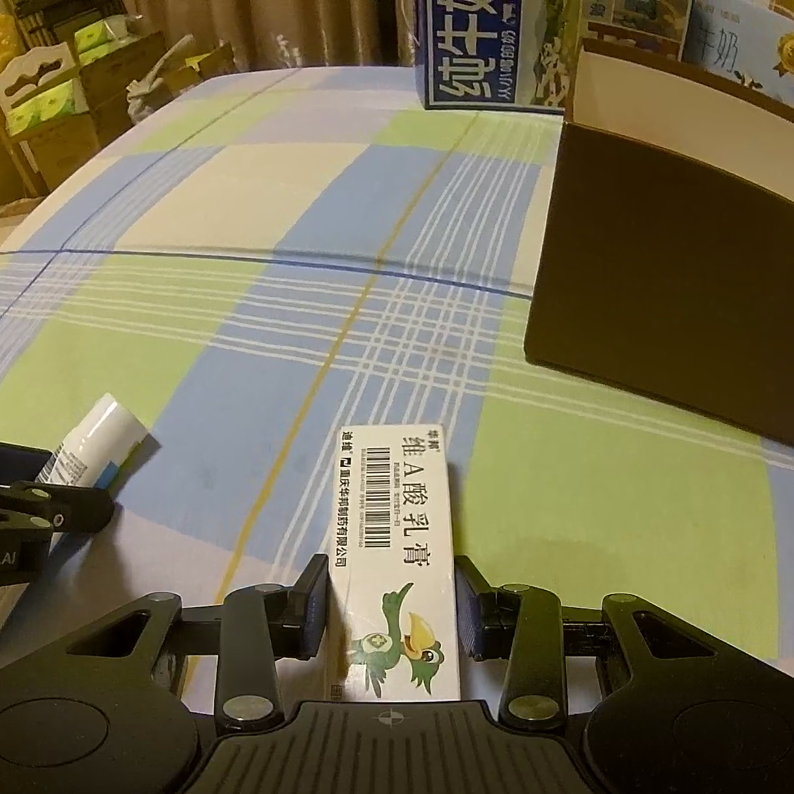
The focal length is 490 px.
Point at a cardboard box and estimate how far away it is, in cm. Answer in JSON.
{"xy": [393, 601], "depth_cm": 12.8}
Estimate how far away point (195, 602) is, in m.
0.170
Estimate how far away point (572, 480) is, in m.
0.192
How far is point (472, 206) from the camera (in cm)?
30.3
